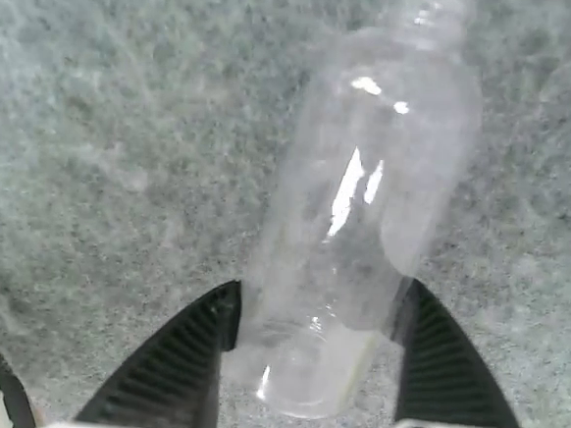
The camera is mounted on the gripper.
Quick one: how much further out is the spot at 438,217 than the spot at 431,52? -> ~2.3 cm
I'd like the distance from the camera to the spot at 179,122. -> ~13.7 cm
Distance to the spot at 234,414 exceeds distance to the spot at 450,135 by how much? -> ~5.2 cm
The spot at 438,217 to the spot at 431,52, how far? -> ~5.3 cm
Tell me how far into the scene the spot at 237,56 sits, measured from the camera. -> ~13.0 cm
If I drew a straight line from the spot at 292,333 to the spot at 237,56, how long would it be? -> ~8.9 cm
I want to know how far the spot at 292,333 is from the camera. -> ~14.7 cm
